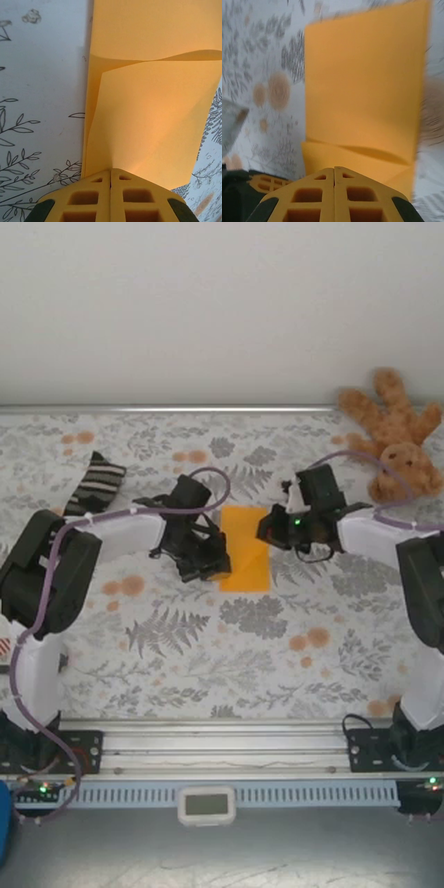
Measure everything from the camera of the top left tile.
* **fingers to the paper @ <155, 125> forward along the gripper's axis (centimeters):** 1.5
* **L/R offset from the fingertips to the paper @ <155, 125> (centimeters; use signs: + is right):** 2.4
